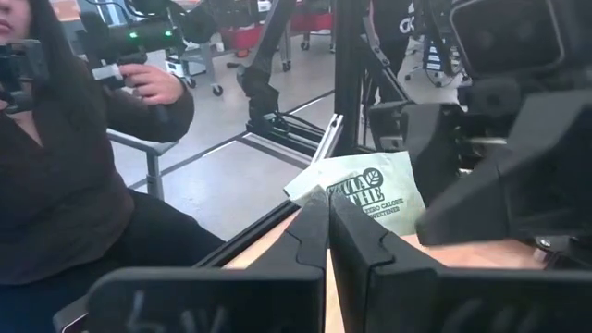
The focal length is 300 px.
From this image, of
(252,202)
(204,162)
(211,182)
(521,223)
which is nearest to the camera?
(521,223)

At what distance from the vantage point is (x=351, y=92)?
0.501 m

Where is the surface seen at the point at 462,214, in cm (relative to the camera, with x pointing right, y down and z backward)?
(6.7, 1.9, -11.9)

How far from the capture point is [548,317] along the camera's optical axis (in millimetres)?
34

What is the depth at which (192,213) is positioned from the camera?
1891 mm

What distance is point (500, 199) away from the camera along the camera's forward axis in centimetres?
12.0

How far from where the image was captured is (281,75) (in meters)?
4.556

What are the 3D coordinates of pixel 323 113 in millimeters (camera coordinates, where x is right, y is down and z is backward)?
(309, -557, -3241)

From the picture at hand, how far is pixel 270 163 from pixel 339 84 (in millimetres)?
1892

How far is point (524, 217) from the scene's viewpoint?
0.406ft

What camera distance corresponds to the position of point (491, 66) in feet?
0.547

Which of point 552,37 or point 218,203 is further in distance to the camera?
point 218,203

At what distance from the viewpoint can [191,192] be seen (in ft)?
6.836

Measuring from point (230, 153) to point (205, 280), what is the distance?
2.588m

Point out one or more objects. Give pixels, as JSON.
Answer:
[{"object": "person", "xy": [55, 166]}]

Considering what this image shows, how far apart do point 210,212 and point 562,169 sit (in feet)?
6.248

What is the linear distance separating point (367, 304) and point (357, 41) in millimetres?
477

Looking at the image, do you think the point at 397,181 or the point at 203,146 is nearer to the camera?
the point at 397,181
